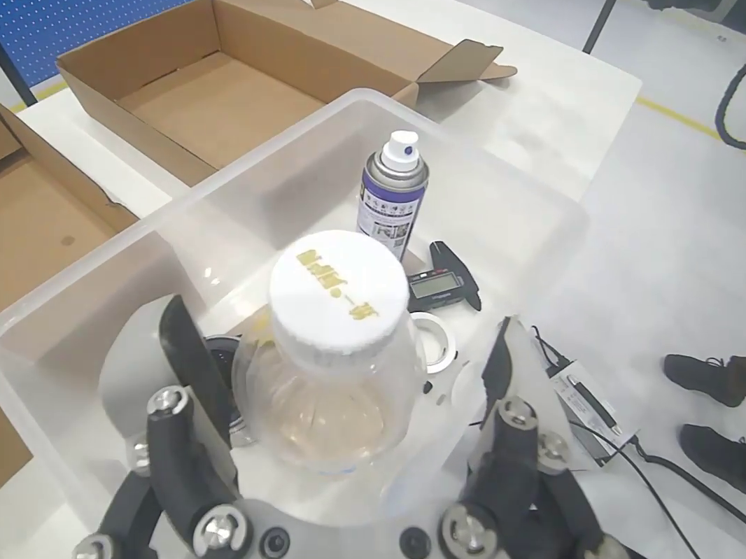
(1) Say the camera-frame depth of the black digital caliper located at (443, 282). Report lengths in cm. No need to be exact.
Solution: 28 cm or so.
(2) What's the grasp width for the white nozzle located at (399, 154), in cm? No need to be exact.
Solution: Looks like 2 cm.
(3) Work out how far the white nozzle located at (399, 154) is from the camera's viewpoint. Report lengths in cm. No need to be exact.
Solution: Maybe 20 cm.
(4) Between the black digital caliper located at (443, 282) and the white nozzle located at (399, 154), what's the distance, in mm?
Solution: Estimated: 114 mm.
